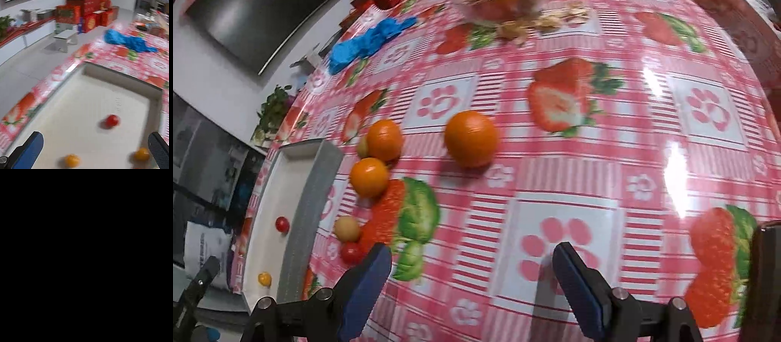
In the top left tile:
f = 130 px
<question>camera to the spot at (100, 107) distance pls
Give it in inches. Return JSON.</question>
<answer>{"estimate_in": 10.3}</answer>
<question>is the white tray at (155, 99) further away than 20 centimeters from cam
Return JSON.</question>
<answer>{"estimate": true}</answer>
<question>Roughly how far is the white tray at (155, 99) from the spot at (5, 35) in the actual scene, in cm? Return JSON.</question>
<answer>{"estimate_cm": 164.6}</answer>
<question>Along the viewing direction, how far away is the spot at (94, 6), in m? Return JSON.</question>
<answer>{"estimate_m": 2.008}</answer>
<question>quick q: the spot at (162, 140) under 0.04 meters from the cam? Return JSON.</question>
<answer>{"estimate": false}</answer>
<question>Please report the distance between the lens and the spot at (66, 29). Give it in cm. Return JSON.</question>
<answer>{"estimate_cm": 182.4}</answer>
